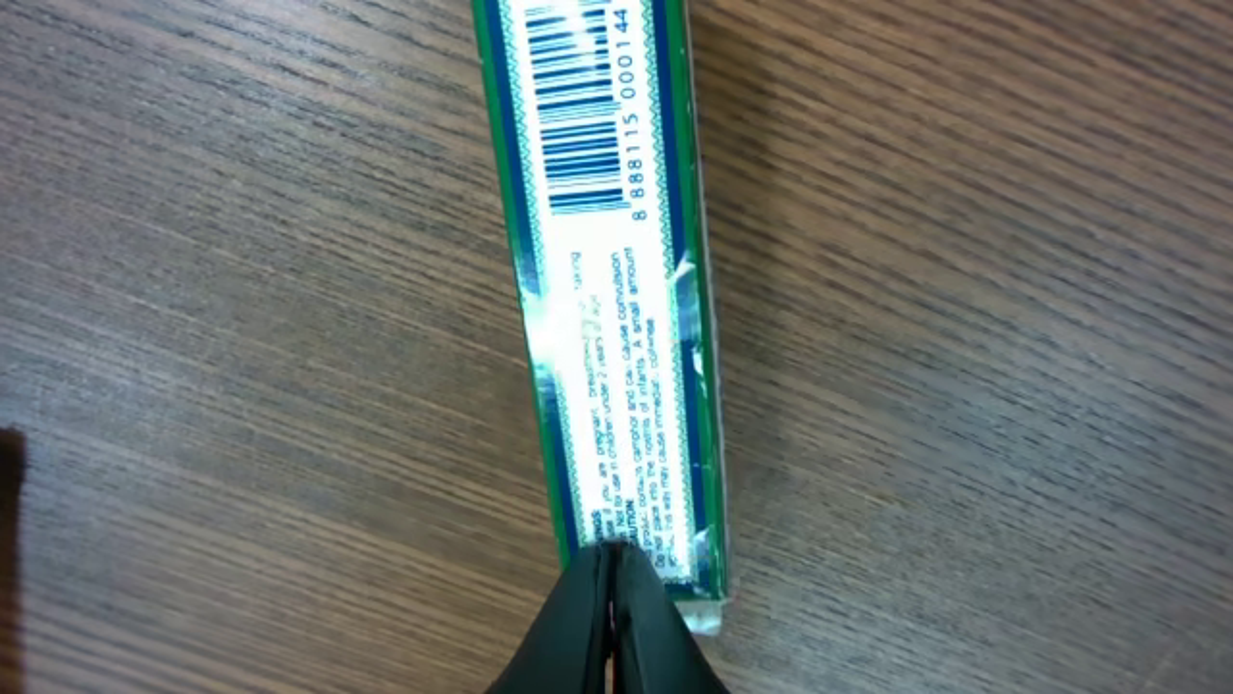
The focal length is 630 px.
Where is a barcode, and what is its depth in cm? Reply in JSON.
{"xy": [600, 97], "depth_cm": 7.8}
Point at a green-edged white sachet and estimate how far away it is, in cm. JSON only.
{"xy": [615, 367], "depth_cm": 8.7}
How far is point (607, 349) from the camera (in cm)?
8.7
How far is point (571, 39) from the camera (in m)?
0.076
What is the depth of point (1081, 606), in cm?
12.9
